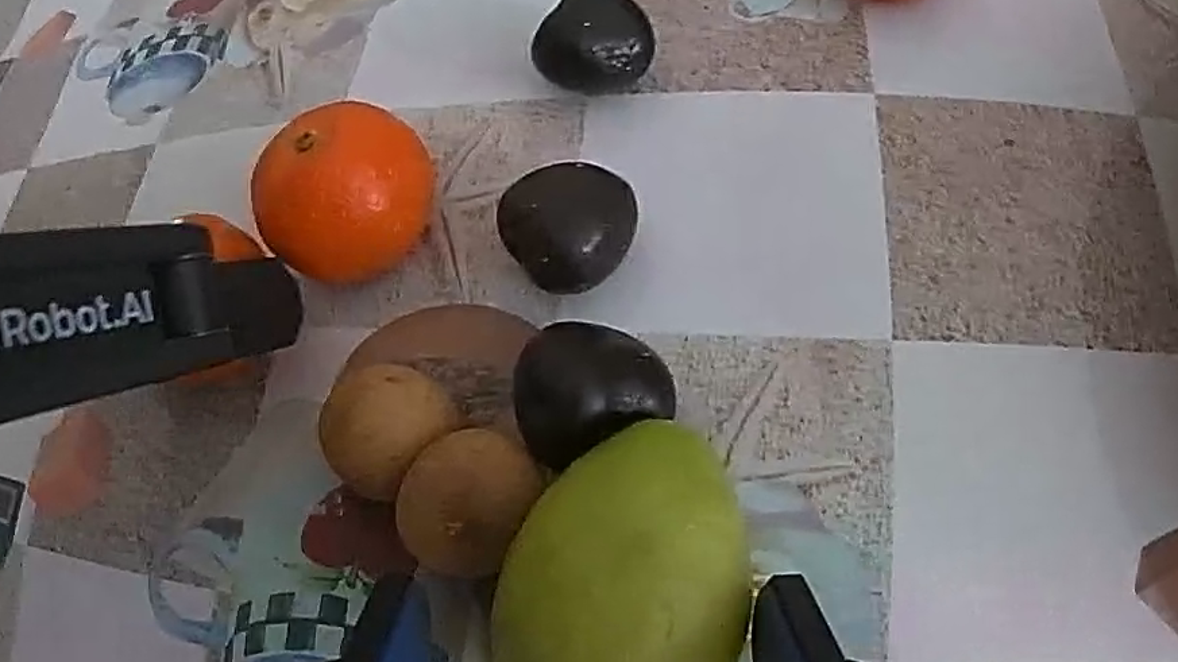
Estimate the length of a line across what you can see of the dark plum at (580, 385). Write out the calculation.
True size ≈ 2.6 cm
Endpoints: (515, 416), (653, 352)
Apparent size = sqrt((653 - 515)^2 + (416 - 352)^2) = 152 px
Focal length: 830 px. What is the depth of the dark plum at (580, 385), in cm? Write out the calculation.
Depth = focal length * true size / apparent size = 830 * 2.6 / 152 = 14.2 cm
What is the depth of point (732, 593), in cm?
11.5
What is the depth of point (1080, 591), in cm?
12.6
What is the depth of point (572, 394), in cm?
13.7
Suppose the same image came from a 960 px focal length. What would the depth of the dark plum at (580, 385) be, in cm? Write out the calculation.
Depth = focal length * true size / apparent size = 960 * 2.6 / 152 = 16.4 cm
